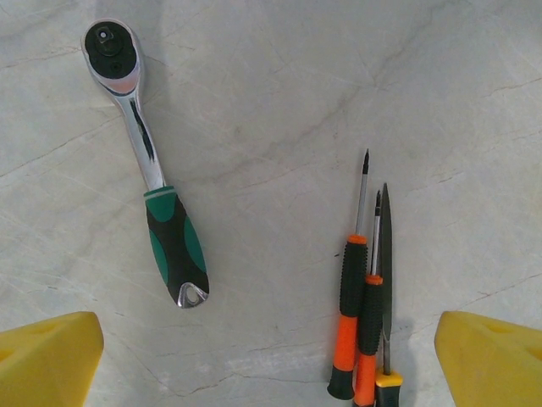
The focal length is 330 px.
Which way the yellow handle at (389, 380) moves to reach the green-and-black-handled ratchet at (157, 195), left or right in the image: left.
For the yellow handle at (389, 380) versus the green-and-black-handled ratchet at (157, 195) in the camera frame, the vertical direction is down.
